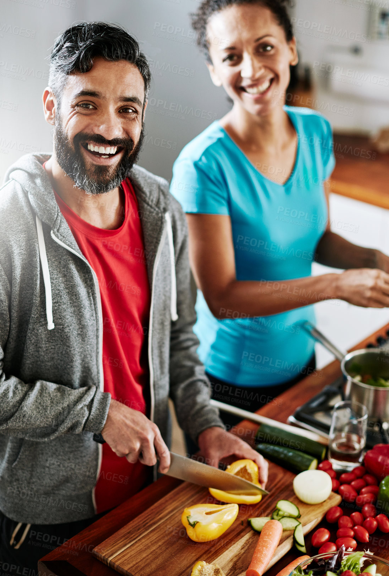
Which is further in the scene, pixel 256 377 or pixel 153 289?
pixel 256 377

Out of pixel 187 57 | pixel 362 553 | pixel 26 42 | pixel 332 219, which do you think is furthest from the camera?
pixel 332 219

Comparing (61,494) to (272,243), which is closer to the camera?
(61,494)

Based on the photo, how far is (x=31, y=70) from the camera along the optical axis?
103 centimetres

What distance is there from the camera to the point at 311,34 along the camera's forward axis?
9.13 ft

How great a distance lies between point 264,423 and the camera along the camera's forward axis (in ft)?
4.34

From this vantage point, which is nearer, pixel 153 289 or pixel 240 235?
pixel 153 289

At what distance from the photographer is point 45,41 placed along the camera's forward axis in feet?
3.39

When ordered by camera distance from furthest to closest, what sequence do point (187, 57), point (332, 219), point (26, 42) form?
point (332, 219) → point (187, 57) → point (26, 42)

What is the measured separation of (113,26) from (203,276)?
0.64 m

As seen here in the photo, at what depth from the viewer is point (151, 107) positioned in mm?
1307

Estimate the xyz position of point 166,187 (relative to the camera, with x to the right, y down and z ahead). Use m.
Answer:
(-0.06, -0.22, 1.23)

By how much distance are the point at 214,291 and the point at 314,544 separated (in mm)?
651

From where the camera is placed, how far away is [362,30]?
9.45ft

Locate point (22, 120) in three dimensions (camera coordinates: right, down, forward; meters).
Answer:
(-0.33, -0.32, 1.06)

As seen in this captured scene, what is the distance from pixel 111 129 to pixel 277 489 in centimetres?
79

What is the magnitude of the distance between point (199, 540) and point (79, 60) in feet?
2.87

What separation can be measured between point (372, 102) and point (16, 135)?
275 centimetres

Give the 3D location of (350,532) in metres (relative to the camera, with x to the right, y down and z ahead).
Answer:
(0.29, 0.45, 1.03)

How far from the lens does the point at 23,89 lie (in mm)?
1038

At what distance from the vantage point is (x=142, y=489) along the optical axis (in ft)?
4.06

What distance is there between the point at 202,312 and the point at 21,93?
778 mm

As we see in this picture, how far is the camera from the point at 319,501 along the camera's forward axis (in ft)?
3.58
